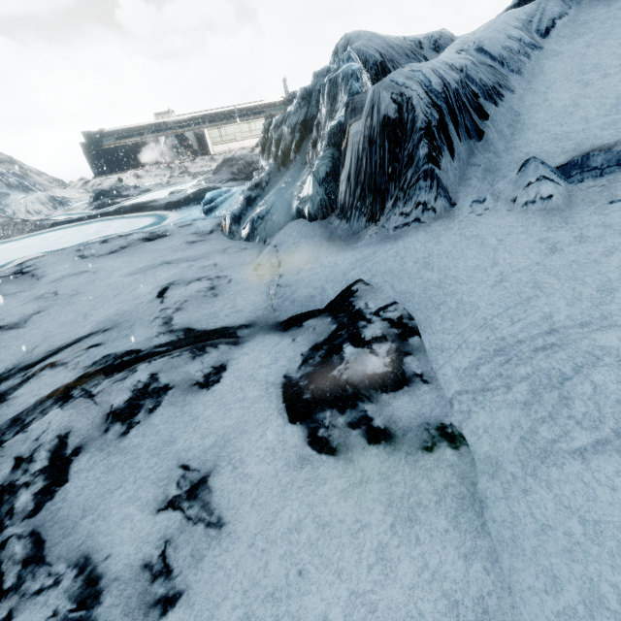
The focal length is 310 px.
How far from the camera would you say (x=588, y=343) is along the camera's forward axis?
2770mm

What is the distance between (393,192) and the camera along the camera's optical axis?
5.88 m

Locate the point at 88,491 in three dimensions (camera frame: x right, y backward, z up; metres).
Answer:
(-2.02, -2.82, -1.64)

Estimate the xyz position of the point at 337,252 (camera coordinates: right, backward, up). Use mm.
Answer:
(562, -6539, 1216)

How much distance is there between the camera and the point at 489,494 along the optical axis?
2363 millimetres

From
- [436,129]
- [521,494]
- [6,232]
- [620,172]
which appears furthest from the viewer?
[6,232]

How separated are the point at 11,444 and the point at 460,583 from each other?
14.6 ft

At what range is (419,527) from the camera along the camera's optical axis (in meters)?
2.31

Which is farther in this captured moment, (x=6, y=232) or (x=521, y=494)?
(x=6, y=232)

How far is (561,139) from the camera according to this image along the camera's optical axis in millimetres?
5023

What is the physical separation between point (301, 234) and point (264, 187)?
3218 millimetres

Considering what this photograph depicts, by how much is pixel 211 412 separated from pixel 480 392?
2.80 m

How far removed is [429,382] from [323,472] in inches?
54.6

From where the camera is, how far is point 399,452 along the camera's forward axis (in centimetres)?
275

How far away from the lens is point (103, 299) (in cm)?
757

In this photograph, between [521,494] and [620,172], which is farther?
[620,172]

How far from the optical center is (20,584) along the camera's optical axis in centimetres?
230

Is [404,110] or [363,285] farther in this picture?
[404,110]

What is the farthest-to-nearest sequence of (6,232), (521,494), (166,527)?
(6,232) > (166,527) > (521,494)

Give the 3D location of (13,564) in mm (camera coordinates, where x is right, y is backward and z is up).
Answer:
(-2308, -2410, -1970)

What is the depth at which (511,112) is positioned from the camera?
19.6 feet

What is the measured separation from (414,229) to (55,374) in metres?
6.07

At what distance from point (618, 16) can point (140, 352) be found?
441 inches
